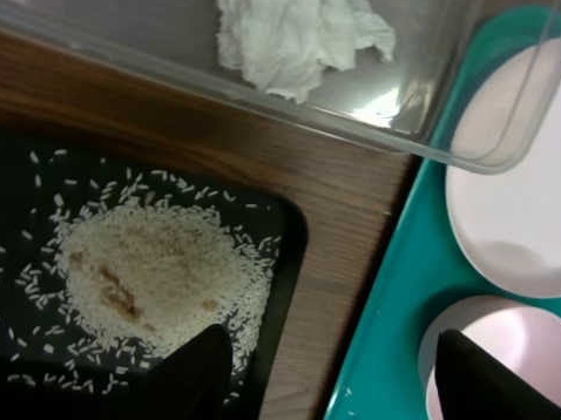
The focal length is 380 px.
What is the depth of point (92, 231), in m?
0.24
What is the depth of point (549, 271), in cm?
30.4
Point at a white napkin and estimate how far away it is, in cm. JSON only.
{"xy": [285, 36], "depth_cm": 20.2}
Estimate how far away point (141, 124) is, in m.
0.23
